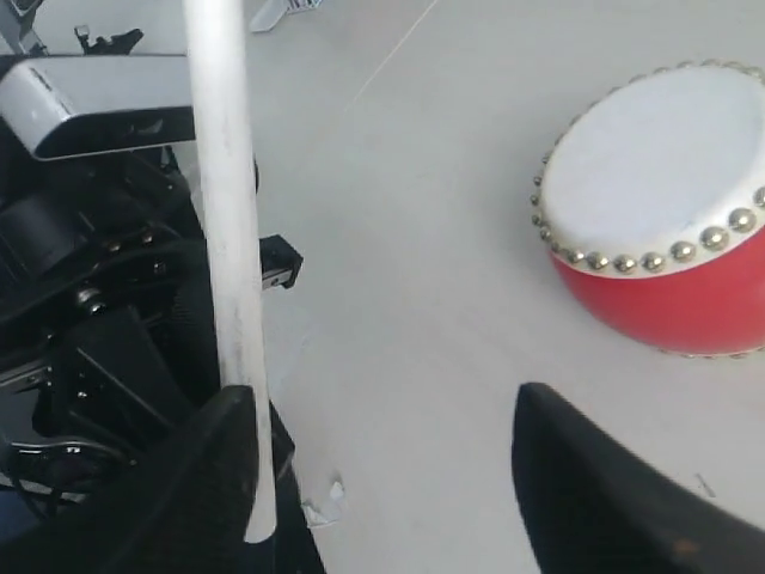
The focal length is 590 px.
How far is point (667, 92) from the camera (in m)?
0.27
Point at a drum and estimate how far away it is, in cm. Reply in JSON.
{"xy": [662, 190], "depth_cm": 24.7}
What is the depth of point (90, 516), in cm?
7.2
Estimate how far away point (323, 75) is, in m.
0.88
